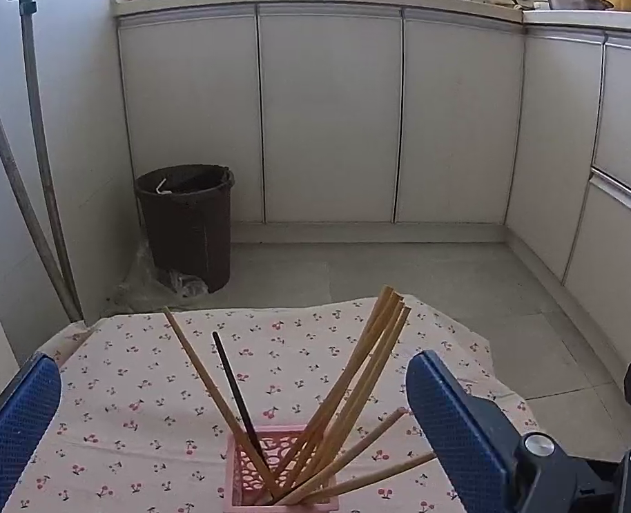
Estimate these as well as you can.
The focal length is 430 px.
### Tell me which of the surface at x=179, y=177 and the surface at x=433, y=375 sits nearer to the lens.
surface at x=433, y=375

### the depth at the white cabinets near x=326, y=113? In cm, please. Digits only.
114.2

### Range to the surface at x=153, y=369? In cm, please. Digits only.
48.0

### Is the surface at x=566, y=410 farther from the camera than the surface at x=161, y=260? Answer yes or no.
No.

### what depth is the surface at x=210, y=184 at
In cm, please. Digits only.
114.2

